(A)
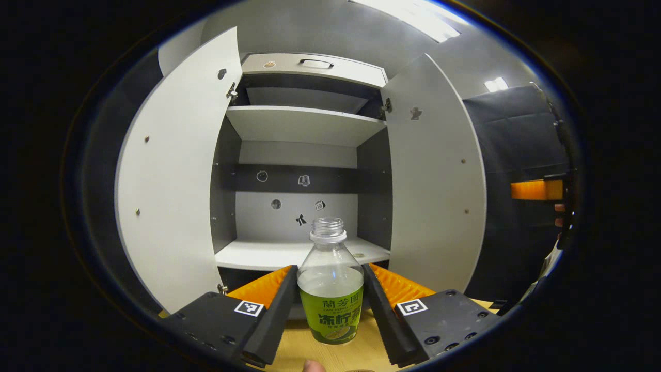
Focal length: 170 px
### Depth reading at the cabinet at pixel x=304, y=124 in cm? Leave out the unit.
48.7

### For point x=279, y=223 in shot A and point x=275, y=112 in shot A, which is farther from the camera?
point x=279, y=223 in shot A

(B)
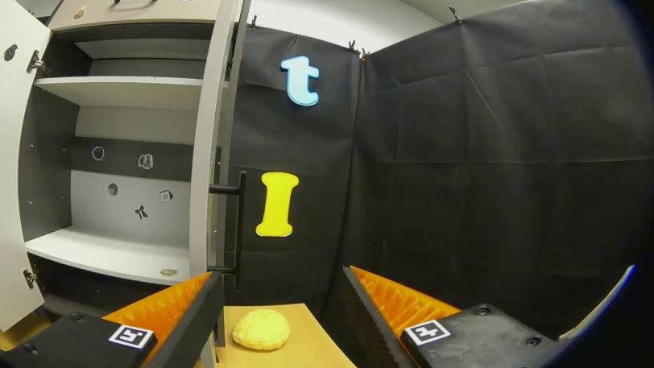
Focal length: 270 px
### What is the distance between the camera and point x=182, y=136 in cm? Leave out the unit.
66.6

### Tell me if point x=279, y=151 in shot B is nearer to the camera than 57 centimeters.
No

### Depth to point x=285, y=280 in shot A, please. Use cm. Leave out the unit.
11.2

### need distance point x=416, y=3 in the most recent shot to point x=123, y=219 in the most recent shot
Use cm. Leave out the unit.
348.9

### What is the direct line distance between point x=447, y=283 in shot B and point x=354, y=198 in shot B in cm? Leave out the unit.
61.8

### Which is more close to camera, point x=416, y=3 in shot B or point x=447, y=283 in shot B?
point x=447, y=283 in shot B

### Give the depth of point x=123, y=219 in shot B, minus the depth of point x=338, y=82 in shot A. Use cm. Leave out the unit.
14.4

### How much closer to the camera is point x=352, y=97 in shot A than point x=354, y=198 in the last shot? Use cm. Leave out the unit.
65.7

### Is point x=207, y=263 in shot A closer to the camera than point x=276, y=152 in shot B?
Yes

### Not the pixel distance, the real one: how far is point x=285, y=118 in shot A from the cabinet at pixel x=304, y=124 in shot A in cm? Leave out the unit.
6.9

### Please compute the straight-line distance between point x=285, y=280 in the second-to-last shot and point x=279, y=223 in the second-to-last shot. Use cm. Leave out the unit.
51.5

